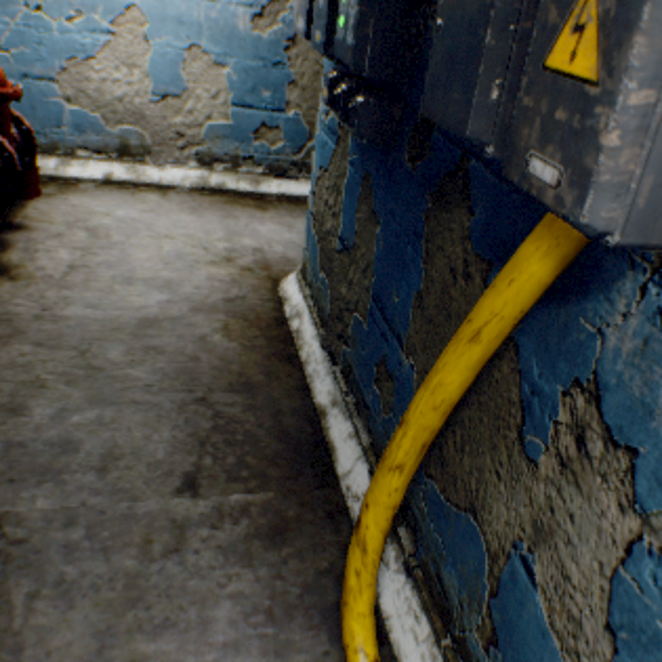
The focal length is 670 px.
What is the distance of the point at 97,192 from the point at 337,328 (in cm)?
269

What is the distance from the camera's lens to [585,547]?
1.09 m

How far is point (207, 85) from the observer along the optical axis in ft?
15.8

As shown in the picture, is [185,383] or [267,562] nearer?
[267,562]

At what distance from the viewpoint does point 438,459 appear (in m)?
1.72

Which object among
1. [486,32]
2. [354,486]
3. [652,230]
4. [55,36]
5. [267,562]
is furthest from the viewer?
[55,36]

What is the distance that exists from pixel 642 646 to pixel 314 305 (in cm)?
241

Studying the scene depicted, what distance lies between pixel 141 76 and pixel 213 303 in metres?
2.10

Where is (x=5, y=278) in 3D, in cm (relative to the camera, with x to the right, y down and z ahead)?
(-154, -25, 348)

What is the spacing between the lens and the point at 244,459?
2452 mm

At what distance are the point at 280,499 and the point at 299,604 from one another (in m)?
0.43

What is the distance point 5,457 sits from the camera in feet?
7.70

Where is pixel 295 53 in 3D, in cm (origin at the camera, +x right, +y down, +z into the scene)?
(-22, -195, 482)

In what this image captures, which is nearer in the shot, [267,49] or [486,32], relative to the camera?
[486,32]

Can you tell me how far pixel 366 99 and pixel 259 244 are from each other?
7.71ft

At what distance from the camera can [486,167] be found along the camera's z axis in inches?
57.9

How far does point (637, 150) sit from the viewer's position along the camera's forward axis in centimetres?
78

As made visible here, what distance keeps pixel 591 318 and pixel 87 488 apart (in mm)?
1753

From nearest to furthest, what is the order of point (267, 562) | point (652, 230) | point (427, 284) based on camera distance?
point (652, 230) → point (427, 284) → point (267, 562)

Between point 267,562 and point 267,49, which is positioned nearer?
point 267,562

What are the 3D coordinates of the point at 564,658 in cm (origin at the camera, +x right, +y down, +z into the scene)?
(42, 58, 115)

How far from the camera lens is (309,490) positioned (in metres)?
2.34

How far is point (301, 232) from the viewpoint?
461 cm
